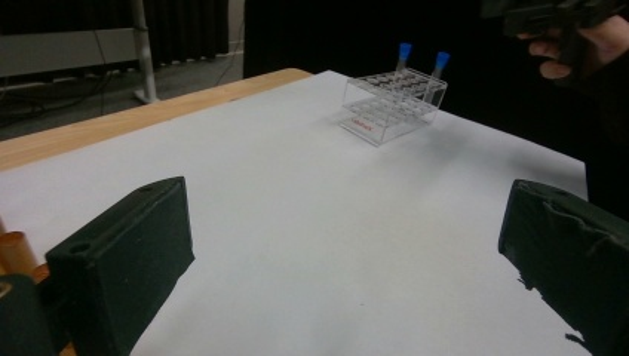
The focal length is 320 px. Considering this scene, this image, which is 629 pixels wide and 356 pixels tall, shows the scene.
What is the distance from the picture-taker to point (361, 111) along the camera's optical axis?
48.0 cm

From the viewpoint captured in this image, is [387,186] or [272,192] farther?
[387,186]

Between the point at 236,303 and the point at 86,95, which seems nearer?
the point at 236,303

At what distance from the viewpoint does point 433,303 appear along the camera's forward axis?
0.26 m

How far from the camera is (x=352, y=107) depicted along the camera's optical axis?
1.592 feet

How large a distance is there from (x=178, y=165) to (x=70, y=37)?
1.51 metres

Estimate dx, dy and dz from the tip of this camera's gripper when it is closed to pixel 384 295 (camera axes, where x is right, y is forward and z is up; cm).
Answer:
(4.6, 14.1, -8.5)

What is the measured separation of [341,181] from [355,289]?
146mm

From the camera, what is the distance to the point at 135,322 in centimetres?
6.8

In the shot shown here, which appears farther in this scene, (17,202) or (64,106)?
(64,106)

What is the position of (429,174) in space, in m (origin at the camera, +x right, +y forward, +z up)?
(0.149, 0.416, 0.006)

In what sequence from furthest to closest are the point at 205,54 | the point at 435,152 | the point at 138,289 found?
1. the point at 205,54
2. the point at 435,152
3. the point at 138,289

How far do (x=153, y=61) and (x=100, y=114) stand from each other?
0.75 metres

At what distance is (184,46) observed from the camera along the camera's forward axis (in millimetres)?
2309

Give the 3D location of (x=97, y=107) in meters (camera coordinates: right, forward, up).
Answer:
(-1.143, 1.684, 0.375)

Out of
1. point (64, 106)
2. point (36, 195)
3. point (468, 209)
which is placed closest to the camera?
point (36, 195)

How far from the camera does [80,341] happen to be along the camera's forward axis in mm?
60

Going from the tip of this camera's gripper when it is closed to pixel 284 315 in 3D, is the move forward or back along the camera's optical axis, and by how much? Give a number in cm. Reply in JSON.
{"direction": "forward", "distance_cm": 11.5}

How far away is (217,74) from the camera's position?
232.9 centimetres

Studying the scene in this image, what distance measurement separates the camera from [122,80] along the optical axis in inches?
78.05

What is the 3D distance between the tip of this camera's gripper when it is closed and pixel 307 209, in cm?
21.4

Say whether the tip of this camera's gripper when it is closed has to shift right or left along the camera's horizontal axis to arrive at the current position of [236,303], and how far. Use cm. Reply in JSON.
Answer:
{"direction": "left", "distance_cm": 6.5}

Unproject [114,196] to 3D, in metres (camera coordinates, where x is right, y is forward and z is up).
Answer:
(-0.186, 0.299, -0.017)

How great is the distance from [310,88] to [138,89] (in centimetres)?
171.7

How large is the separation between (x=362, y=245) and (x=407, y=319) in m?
0.07

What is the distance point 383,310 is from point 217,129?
0.31 meters

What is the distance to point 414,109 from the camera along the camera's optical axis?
0.50 metres
